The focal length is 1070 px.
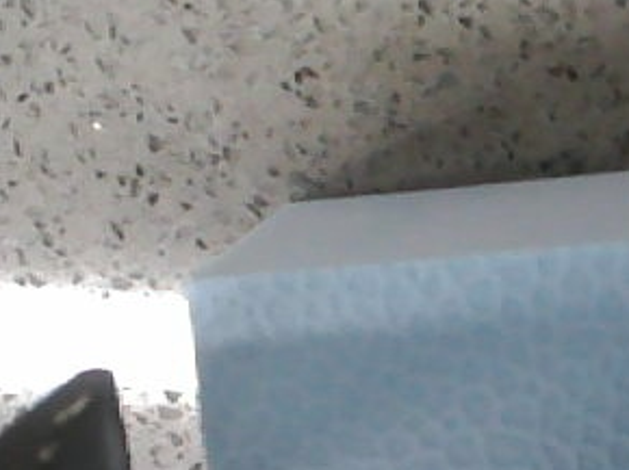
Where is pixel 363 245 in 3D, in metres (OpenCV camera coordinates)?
(0.006, 0.001, 0.134)

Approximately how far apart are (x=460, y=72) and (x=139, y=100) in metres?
0.054

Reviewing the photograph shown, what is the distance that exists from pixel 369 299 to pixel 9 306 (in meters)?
0.093

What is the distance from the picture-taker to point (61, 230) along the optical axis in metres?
0.190

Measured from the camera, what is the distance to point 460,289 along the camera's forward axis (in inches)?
4.73

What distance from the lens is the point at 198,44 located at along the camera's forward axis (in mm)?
181

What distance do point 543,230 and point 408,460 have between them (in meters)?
0.031

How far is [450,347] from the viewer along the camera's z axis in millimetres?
122

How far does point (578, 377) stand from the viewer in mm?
119

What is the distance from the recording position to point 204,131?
18.3cm

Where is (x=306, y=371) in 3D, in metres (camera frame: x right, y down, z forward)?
(-0.001, 0.015, 0.125)

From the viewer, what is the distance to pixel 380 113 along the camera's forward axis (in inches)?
6.98

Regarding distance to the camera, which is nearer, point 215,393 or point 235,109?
point 215,393

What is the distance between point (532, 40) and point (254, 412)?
0.264ft

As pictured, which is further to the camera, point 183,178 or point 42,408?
point 183,178

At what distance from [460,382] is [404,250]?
0.057 feet

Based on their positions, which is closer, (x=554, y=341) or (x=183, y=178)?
(x=554, y=341)

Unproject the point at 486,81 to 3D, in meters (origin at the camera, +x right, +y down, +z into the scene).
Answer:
(0.028, -0.025, 0.173)

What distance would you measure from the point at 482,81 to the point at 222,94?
44 millimetres

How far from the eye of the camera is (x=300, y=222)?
0.525ft

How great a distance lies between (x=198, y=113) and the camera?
183 mm
